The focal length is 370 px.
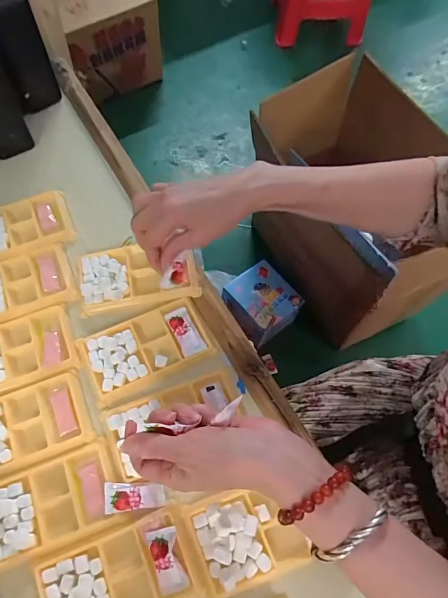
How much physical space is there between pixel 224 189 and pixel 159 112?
1.25 m

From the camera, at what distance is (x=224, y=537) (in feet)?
1.00

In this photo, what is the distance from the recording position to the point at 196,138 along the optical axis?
1419 mm

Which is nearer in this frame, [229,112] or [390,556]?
[390,556]

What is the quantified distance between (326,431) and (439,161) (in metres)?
0.29

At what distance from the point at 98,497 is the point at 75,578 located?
66 millimetres

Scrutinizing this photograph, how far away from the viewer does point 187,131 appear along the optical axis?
1414mm

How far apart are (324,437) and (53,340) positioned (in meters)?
0.31

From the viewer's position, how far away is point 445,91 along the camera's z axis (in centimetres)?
159.8

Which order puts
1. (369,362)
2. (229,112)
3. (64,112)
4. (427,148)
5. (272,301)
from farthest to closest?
(229,112) > (427,148) > (272,301) > (64,112) > (369,362)

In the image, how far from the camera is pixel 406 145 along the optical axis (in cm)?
111.6

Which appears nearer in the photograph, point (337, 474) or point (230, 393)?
point (337, 474)

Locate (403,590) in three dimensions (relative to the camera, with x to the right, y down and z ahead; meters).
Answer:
(0.107, 0.177, 0.225)

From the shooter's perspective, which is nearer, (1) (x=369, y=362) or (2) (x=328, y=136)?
(1) (x=369, y=362)

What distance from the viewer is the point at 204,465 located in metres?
0.25

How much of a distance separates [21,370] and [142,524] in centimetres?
19.7

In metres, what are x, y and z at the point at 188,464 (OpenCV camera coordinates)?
(-0.027, 0.119, 0.255)

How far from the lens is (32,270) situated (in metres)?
0.41

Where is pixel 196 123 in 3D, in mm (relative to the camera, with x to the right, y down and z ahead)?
(-119, -642, 1437)

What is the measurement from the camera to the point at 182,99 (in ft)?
4.80

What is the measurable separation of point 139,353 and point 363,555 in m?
0.26

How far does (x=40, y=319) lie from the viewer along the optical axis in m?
0.39

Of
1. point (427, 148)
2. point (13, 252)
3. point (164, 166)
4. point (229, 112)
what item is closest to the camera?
point (13, 252)
